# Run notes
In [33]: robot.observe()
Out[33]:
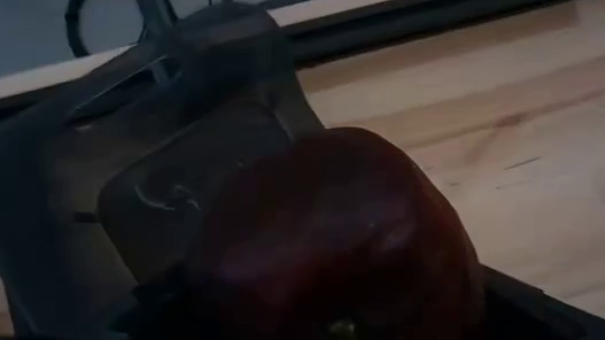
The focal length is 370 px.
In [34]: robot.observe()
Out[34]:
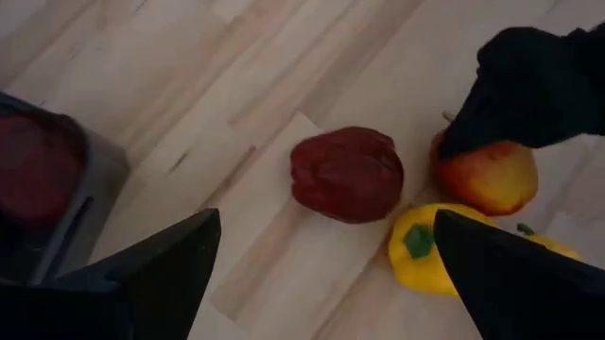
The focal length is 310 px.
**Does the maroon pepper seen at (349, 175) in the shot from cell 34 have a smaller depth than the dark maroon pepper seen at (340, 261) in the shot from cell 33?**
No

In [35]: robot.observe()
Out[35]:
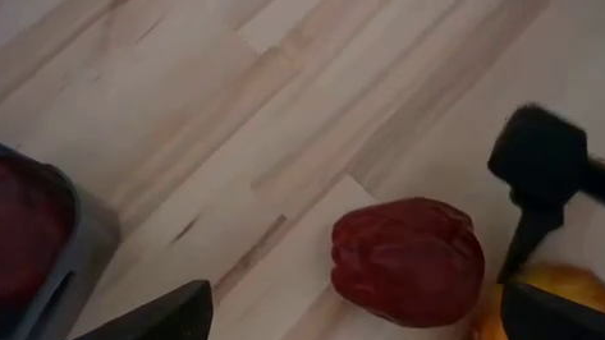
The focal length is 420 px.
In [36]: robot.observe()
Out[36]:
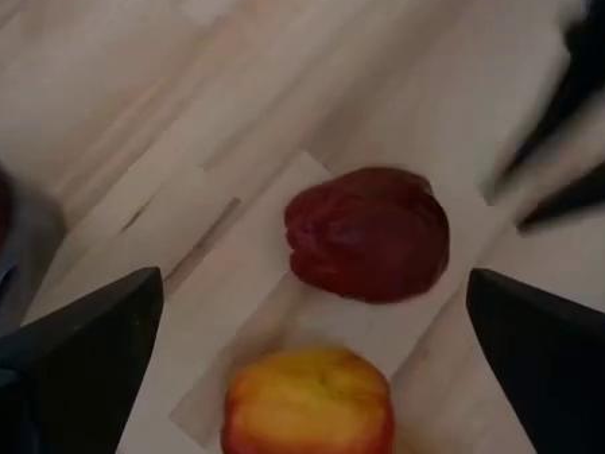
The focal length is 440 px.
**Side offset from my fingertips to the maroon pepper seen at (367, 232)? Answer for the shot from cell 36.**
30 millimeters right

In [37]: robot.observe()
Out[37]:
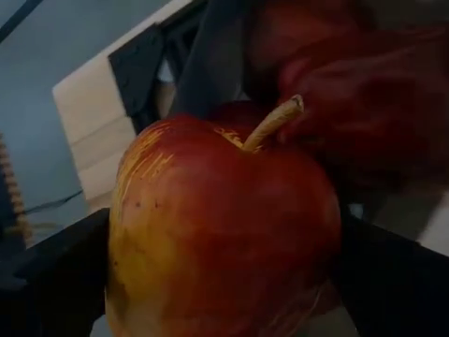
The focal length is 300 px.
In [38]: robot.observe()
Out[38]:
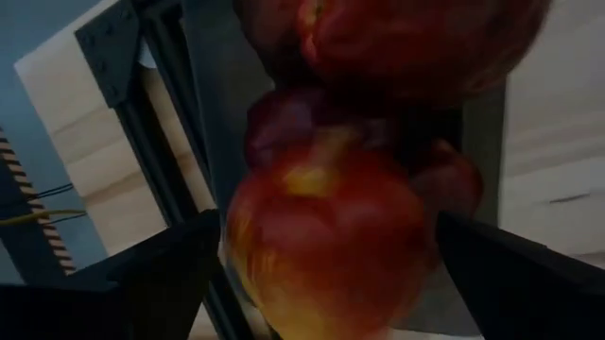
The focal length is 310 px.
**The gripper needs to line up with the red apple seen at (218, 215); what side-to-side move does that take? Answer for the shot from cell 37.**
4 millimeters left

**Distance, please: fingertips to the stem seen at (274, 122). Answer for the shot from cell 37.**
About 44 millimeters

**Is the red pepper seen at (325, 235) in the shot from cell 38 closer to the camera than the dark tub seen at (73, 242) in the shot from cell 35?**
Yes

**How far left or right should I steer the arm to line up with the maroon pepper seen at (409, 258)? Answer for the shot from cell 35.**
32 millimeters right

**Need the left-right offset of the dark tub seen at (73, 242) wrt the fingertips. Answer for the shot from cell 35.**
124 millimeters left

